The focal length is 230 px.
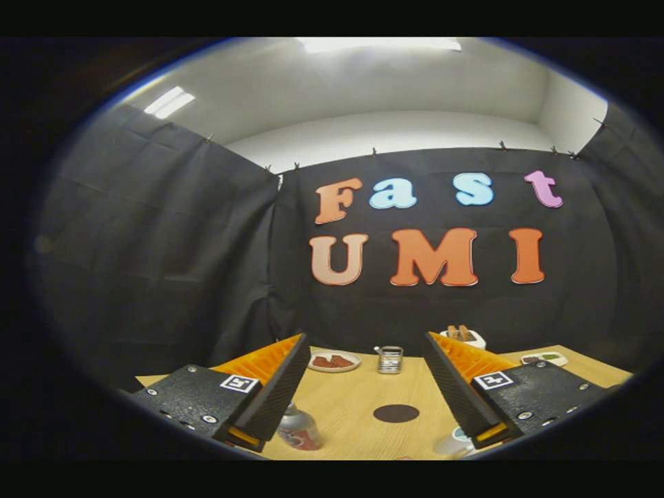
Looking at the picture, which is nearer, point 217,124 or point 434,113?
point 434,113

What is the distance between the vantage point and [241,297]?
1103 mm

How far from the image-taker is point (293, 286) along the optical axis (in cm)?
122.3

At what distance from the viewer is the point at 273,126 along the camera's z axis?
1.734m

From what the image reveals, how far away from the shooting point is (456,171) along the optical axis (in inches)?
36.32

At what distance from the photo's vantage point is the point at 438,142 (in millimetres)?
1133

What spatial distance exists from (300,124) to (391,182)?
124.8cm

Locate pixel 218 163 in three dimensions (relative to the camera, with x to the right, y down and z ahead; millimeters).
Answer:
(-634, -534, 1047)

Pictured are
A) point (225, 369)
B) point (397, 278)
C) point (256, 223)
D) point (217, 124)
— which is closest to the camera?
point (225, 369)

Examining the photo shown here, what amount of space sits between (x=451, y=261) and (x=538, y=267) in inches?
16.23

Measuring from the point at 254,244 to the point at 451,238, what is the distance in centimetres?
101.8

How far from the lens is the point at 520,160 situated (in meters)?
0.755

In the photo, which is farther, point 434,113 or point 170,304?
point 434,113

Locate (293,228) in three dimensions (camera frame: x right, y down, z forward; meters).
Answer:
(-0.225, -0.137, 1.305)

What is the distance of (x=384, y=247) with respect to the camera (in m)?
1.020

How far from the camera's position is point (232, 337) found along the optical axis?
38.91 inches

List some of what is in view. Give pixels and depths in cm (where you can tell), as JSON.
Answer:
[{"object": "small shiny metal holder", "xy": [389, 359], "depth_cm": 64.9}, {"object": "small plate", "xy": [544, 355]}, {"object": "bottle", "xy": [298, 429]}, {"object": "coaster", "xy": [395, 413], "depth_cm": 38.0}, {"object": "white plate", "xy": [335, 361], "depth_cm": 75.7}, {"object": "table", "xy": [353, 402], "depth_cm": 47.1}]

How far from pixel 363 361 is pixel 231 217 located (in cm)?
100.9
